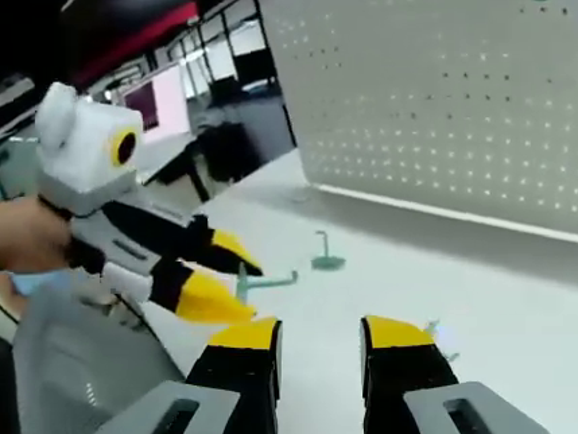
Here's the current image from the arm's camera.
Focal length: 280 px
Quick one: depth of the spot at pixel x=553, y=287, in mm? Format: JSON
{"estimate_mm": 206}
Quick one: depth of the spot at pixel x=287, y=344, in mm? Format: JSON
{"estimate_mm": 284}
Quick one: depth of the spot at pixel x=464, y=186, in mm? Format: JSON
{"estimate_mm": 329}
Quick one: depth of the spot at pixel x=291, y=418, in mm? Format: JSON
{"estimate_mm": 210}
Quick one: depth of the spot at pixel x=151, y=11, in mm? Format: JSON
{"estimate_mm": 535}
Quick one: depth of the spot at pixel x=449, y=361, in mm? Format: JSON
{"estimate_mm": 205}
